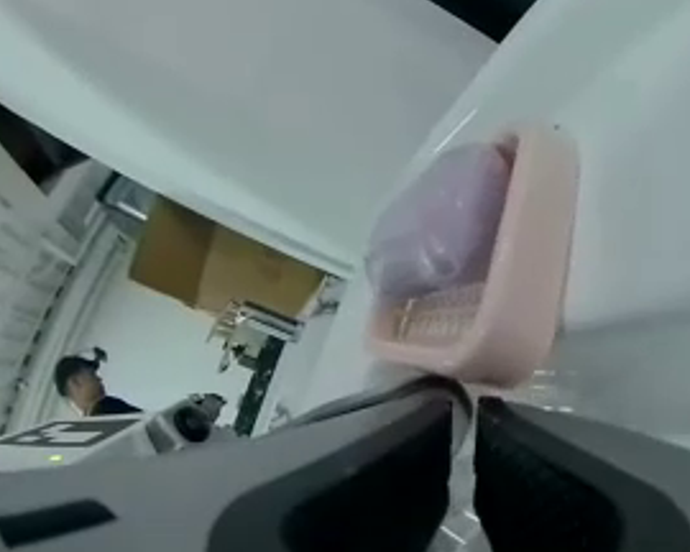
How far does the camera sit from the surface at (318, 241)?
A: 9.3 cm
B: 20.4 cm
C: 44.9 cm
C
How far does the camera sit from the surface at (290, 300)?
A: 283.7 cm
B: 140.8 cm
B
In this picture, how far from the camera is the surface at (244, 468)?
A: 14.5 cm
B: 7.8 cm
B
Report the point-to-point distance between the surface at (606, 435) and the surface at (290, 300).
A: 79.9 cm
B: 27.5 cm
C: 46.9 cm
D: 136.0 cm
D
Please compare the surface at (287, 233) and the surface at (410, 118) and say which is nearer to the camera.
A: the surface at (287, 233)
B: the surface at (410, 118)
B
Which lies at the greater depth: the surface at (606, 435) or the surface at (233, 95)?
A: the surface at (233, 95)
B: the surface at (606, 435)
A
